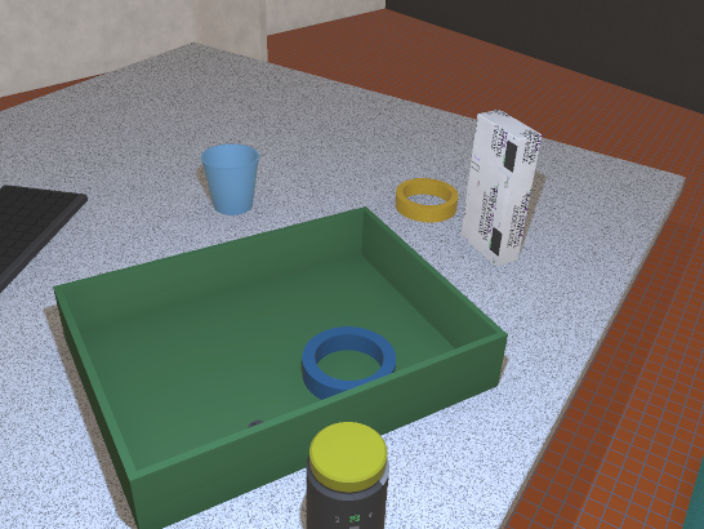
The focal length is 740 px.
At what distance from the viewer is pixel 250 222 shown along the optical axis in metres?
1.09

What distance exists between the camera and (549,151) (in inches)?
52.34

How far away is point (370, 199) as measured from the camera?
1162 mm

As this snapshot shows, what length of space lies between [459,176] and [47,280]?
0.66 meters

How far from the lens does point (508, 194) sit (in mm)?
955

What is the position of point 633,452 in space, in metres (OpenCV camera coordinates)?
(0.594, 0.395, 1.546)

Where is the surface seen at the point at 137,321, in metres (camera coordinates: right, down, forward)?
(-0.256, 0.068, 0.894)

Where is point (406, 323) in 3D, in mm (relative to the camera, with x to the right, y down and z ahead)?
(68, 72, 908)

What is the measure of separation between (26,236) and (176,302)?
258 mm

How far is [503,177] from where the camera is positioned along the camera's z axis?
0.96 metres

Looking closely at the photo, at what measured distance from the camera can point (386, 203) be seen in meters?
1.15

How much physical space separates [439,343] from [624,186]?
549 millimetres

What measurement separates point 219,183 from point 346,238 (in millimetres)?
212

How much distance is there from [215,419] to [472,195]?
1.565 feet

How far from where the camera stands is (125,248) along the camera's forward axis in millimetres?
1027

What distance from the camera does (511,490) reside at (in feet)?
2.33

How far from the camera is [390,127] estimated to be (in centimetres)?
139.0
